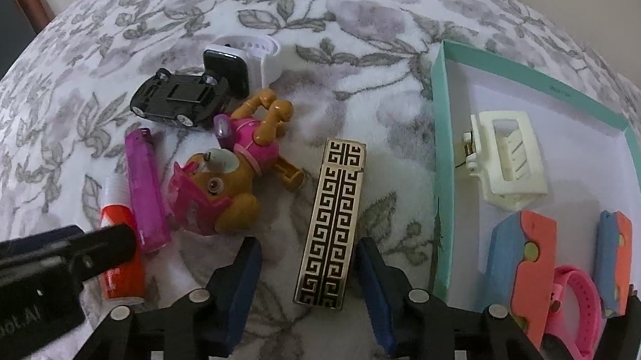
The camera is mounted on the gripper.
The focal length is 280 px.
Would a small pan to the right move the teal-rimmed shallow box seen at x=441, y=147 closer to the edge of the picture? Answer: no
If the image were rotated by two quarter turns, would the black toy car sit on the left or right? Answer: right
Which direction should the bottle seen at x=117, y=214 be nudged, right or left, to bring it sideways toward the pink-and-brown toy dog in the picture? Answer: right
